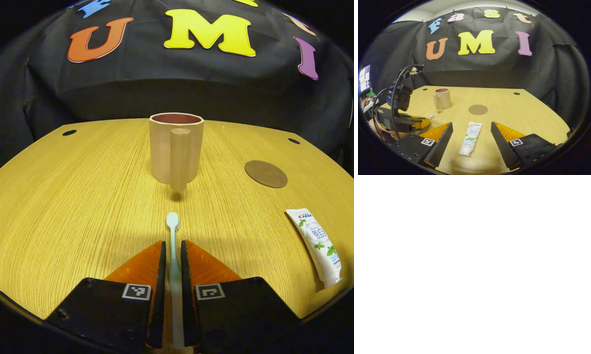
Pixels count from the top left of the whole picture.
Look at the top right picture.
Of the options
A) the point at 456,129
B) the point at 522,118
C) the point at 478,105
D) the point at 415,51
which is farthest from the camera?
the point at 415,51

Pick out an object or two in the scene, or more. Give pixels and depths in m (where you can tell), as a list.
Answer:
- coaster (478, 109): 0.357 m
- toothpaste (471, 138): 0.175 m
- toothbrush (431, 117)
- cup (443, 98): 0.340 m

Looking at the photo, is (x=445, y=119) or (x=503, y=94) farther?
(x=503, y=94)

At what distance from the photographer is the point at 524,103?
1.280ft

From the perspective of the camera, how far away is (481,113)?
32.6 centimetres

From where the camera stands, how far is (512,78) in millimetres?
642

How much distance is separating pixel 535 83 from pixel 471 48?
720 mm

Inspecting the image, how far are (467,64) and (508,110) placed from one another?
558 mm

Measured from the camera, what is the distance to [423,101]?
1.406 feet

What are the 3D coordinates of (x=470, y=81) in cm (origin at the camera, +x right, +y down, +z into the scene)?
(-4.0, -6.6, 73.3)

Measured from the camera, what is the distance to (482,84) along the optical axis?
2.366 feet

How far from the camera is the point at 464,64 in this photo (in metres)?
0.695

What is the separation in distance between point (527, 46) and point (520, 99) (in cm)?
53.4

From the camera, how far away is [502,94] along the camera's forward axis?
0.549 metres

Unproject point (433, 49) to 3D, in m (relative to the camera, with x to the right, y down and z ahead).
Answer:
(-0.490, -0.524, 0.726)

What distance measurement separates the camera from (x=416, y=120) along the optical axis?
0.162 meters

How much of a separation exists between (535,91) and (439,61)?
1.061 metres

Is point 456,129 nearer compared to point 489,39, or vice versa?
point 456,129
